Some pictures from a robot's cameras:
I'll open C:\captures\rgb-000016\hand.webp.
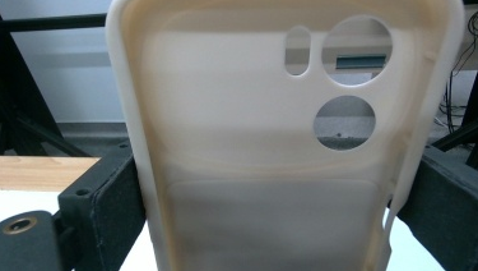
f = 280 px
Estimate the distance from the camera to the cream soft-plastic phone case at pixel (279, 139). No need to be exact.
The cream soft-plastic phone case at pixel (279, 139) appears at a camera distance of 3 inches.

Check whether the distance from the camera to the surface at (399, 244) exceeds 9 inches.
Yes.

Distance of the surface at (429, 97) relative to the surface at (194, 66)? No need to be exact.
The distance of the surface at (194, 66) from the surface at (429, 97) is about 2 inches.

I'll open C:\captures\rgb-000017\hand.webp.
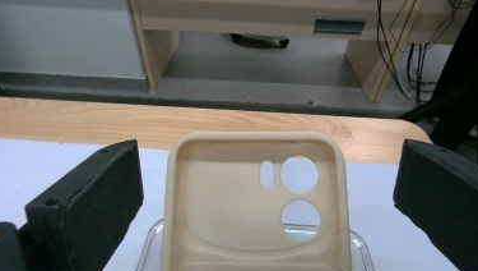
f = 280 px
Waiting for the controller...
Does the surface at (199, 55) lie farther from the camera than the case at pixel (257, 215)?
Yes.

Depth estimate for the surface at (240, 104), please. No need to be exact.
The distance between the camera and the surface at (240, 104) comes out to 55 inches.

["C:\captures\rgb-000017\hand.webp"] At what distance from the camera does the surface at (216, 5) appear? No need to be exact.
The distance from the camera to the surface at (216, 5) is 46 inches.

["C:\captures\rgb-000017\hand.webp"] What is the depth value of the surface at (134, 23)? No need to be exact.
As far as I can tell, the surface at (134, 23) is 49 inches from the camera.

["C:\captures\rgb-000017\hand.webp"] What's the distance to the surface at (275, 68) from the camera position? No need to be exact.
The surface at (275, 68) has a depth from the camera of 66 inches.

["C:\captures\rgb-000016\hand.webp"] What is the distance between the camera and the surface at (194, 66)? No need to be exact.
The camera depth at the surface at (194, 66) is 3 inches.

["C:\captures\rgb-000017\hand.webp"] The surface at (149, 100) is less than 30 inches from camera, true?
No.

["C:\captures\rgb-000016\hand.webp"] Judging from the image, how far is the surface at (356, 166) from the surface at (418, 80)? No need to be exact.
A string stretched from the surface at (356, 166) to the surface at (418, 80) would measure 1 inch.

